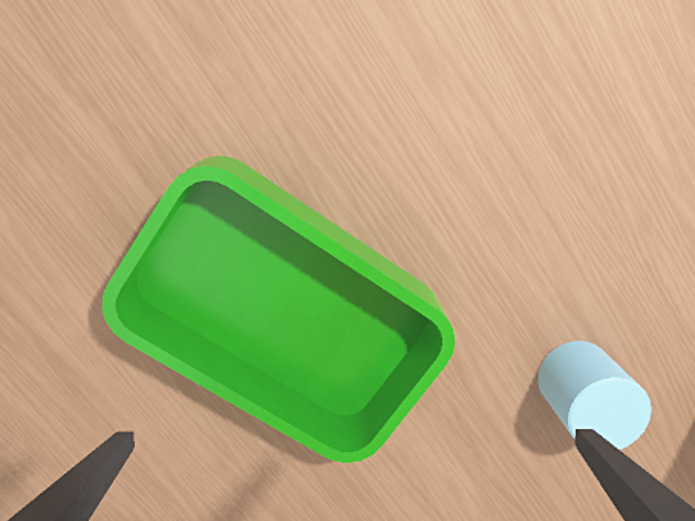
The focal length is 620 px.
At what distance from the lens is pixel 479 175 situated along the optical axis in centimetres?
33.6

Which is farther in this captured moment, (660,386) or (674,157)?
(660,386)

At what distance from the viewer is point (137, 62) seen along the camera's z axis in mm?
312

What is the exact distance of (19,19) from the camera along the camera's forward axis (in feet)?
0.996

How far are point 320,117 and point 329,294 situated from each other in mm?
97

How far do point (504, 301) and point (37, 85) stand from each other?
0.273 meters

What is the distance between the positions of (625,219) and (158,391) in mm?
283

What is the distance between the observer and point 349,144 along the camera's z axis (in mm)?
328

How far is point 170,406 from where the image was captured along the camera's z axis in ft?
1.202

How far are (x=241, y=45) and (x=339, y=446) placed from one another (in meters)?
0.215

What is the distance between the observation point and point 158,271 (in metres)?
0.340

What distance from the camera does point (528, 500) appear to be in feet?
1.302

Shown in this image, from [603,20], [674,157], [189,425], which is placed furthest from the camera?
[189,425]

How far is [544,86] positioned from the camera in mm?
325

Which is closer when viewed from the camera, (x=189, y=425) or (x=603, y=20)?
(x=603, y=20)

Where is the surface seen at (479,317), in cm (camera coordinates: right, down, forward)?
(7.6, 3.3, 36.0)

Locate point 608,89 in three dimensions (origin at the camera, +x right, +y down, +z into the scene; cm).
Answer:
(13.7, -8.9, 32.7)
